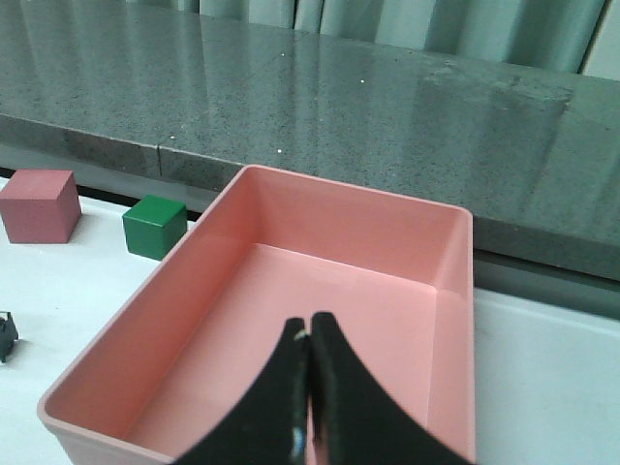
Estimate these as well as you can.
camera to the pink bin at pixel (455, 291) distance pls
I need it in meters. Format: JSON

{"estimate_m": 0.417}

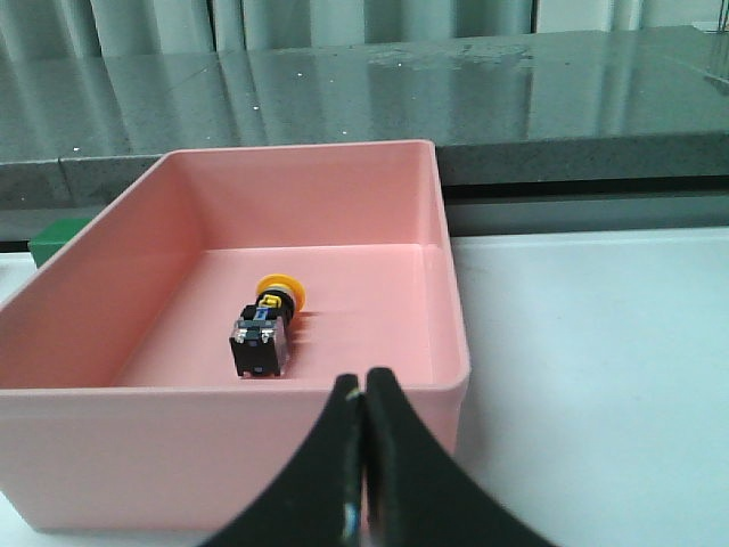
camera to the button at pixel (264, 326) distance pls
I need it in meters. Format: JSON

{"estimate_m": 0.360}

